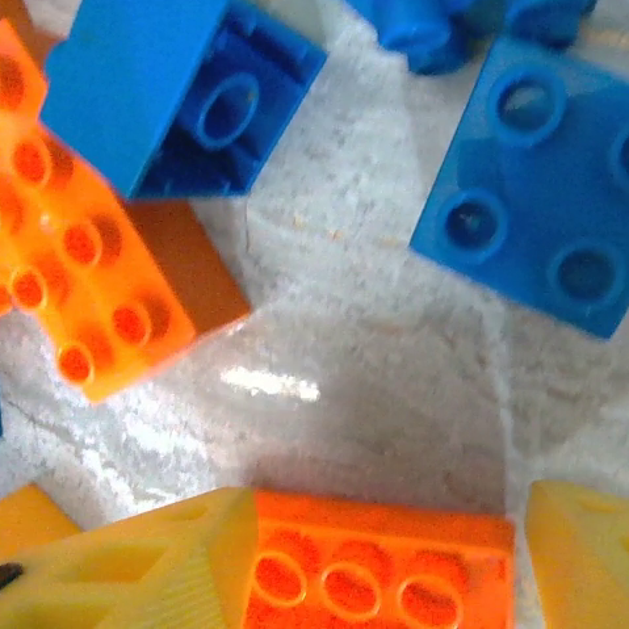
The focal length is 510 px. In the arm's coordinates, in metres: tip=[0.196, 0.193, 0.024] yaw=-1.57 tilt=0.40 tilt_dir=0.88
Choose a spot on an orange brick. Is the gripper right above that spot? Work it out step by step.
Orange brick: pixel (372, 577)
Spot straight below the gripper: (411, 474)
Error right in the picture ~ -0.004 m
Error up in the picture ~ -0.015 m
Picture right, in the arm's axes = (cos(yaw), sin(yaw)) = (cos(-1.57), sin(-1.57)) = (0.001, -1.000)
Picture up, in the arm's axes = (-sin(yaw), cos(yaw)) = (1.000, 0.001)
Move = error right * picture right + error up * picture up = -0.004 * (0.001, -1.000) + (-0.015) * (1.000, 0.001) = (-0.015, 0.004) m
Goal = tip + move = (0.196, 0.193) + (-0.015, 0.004) = (0.181, 0.197) m
Length of the move = sqrt((-0.015)**2 + 0.004**2) = 0.016 m
Lined up (within 0.02 m)? 0.016 < 0.02, so yes
